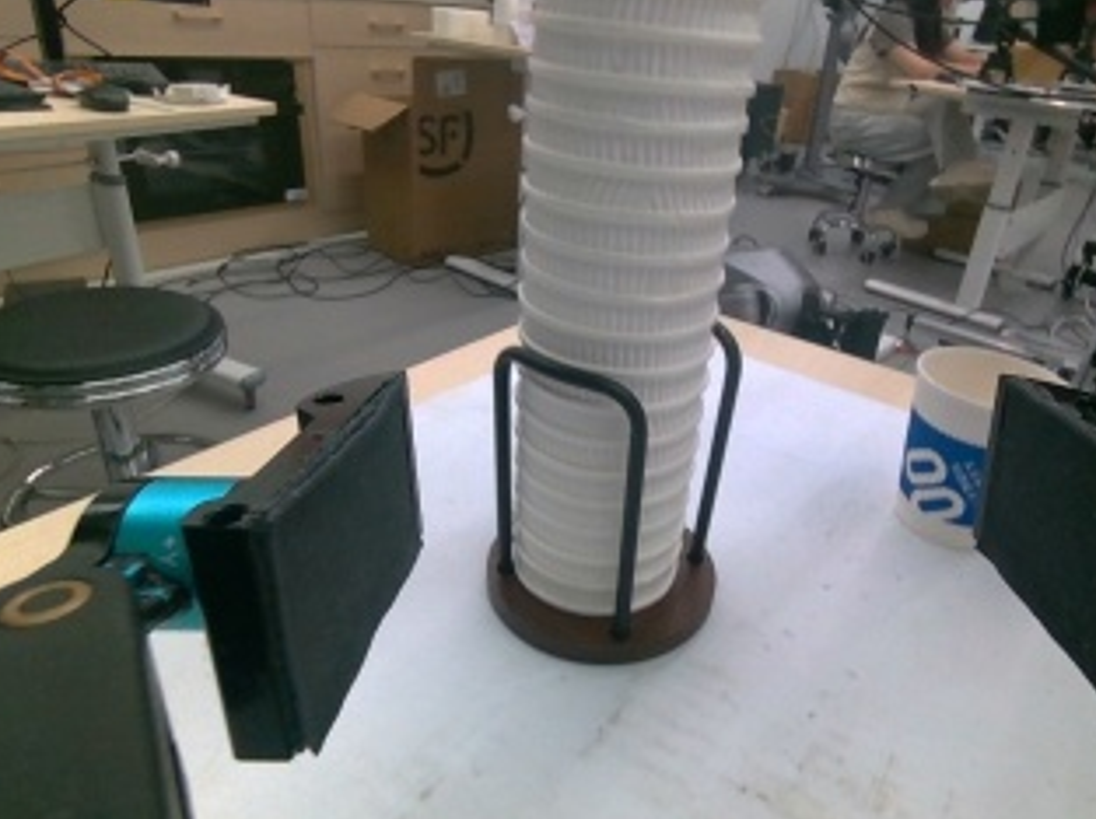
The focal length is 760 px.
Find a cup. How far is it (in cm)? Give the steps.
Pixel: (943, 470)
Endpoints: (906, 524), (996, 354)
Span in pixels = √((996 − 906)² + (524 − 354)²) = 192 px
True span ≈ 10.7 cm
Distance from the camera = focal length × true span / span in pixels = 760 × 10.7 / 192 = 42.4 cm
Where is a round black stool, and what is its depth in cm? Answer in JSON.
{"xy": [96, 348], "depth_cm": 98.0}
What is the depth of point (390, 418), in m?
0.10
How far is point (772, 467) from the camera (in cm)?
47.3
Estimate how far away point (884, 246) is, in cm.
321.2
